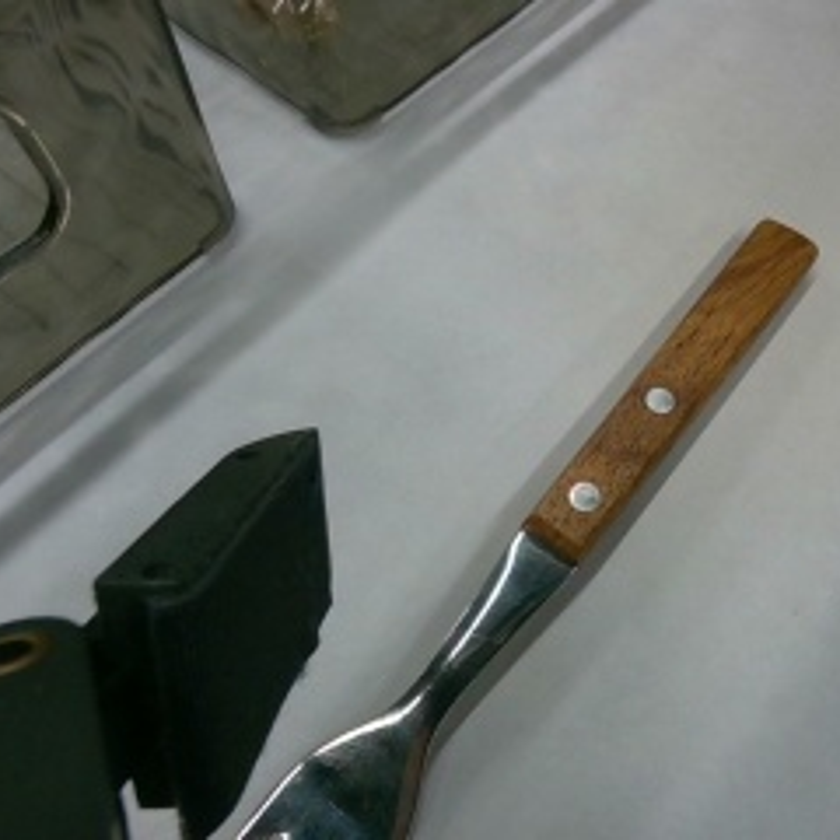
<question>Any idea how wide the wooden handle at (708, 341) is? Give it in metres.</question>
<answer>0.014 metres</answer>
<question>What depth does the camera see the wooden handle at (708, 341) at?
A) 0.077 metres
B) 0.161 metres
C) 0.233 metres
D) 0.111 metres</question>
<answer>B</answer>
